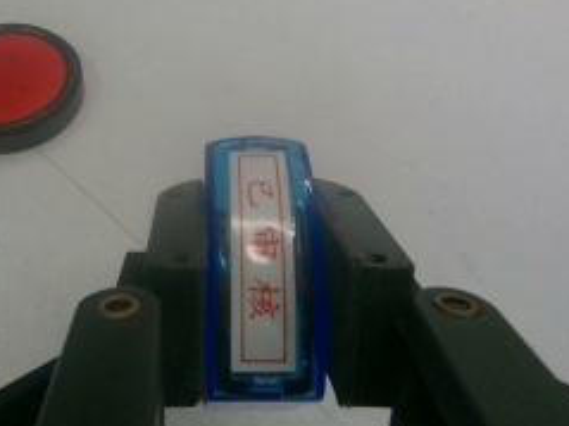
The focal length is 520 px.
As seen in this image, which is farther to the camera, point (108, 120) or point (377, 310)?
point (108, 120)

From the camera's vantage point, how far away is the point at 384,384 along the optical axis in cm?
8.2

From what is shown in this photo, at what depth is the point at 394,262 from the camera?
0.077 metres

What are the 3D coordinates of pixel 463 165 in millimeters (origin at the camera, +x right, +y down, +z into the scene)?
(79, -22, 246)

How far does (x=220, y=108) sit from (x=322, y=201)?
15.6 cm

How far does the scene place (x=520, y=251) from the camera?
0.747ft

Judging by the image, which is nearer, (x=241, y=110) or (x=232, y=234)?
(x=232, y=234)

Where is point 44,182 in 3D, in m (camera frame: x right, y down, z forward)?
(-0.101, -0.013, 0.205)

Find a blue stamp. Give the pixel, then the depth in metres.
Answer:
(265, 267), 0.087 metres

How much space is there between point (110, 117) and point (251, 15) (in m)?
0.100

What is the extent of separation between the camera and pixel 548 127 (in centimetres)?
26.6

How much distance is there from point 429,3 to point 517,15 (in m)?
0.049

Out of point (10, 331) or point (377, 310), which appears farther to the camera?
point (10, 331)

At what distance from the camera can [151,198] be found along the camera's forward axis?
210mm

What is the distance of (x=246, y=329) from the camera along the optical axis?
0.084m

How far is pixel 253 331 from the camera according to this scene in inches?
3.32

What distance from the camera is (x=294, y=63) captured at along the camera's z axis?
26.2cm

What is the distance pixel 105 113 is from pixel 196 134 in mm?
43
